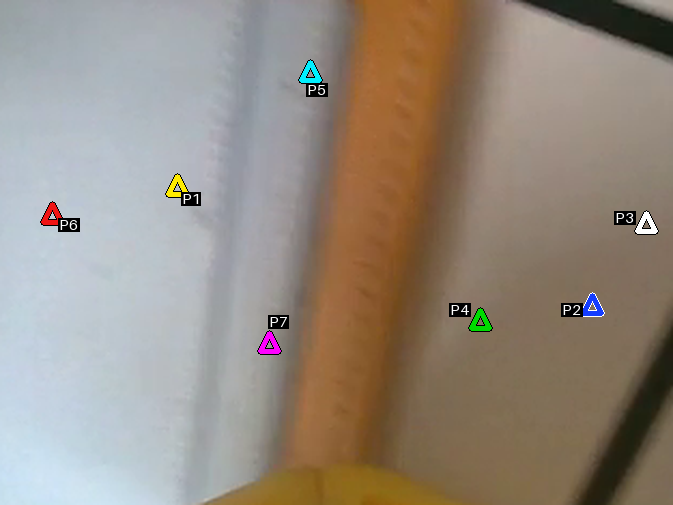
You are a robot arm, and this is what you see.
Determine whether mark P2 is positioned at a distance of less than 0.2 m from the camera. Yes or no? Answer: Yes
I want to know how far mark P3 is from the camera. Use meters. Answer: Roughly 0.09 m
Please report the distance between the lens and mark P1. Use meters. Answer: Roughly 0.09 m
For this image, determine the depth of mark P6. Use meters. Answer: Roughly 0.09 m
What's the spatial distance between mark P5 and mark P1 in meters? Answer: Roughly 0.02 m
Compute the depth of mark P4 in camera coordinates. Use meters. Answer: Roughly 0.10 m
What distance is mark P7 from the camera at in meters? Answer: Roughly 0.10 m
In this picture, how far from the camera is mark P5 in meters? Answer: Roughly 0.08 m
